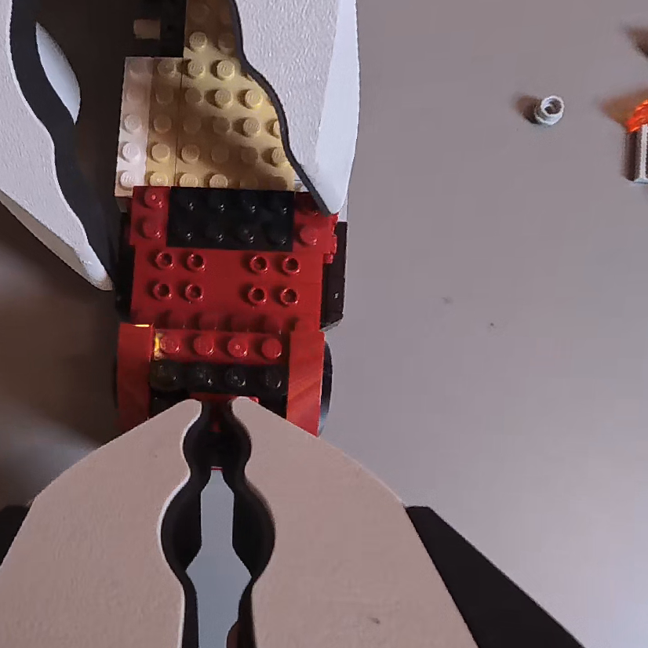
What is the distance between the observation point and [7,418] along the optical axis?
0.171m

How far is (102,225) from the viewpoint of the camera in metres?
0.164

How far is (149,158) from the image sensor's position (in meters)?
0.177

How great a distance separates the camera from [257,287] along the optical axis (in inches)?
6.39

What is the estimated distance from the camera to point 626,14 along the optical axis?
22.9 centimetres
